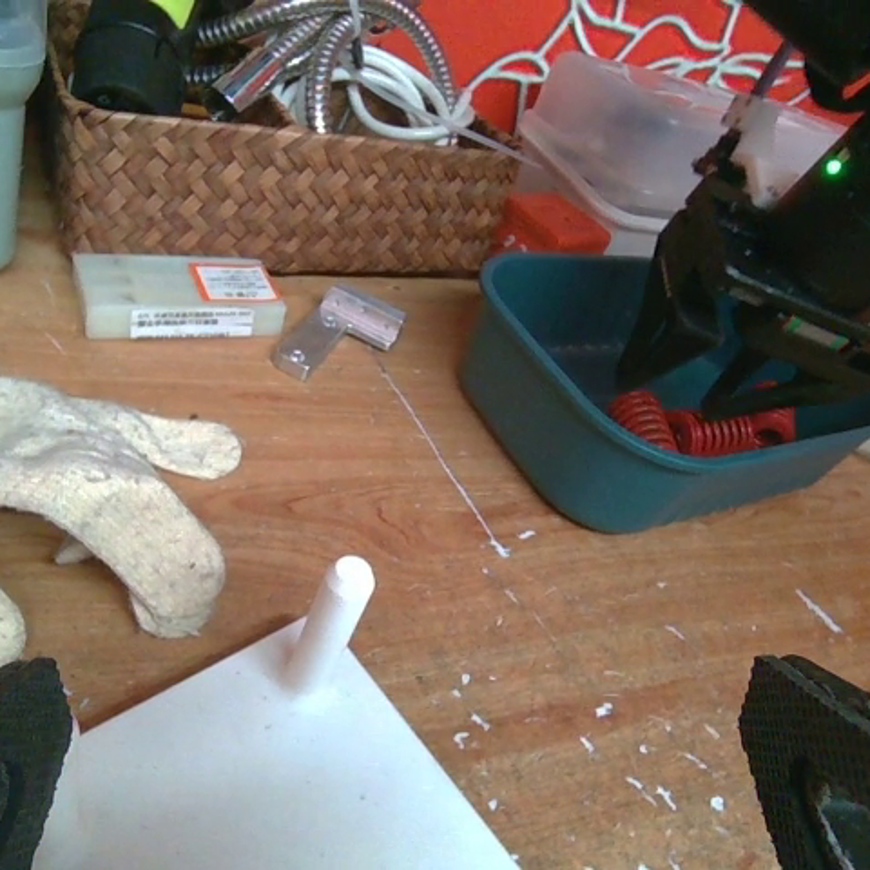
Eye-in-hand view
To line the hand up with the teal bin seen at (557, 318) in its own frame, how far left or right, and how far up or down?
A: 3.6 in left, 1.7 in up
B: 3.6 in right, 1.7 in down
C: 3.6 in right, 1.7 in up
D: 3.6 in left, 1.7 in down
B
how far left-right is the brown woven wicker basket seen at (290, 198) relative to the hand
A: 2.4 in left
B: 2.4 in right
A
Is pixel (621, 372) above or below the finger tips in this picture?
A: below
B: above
B
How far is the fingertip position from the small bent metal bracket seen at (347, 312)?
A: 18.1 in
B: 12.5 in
B
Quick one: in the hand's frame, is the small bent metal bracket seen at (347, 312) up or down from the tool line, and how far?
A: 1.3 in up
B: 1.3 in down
B
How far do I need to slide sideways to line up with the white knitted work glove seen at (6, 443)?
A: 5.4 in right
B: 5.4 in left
B
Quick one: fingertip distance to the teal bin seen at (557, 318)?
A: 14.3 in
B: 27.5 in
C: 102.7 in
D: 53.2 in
A
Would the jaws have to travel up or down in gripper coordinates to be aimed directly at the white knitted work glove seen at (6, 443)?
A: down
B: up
A
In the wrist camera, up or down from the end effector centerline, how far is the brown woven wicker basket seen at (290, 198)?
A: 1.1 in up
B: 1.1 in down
A
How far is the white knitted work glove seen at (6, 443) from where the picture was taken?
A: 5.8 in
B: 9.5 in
B
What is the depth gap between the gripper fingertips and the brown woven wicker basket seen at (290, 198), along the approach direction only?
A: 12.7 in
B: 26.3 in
A
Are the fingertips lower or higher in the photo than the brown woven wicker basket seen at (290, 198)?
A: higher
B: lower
B
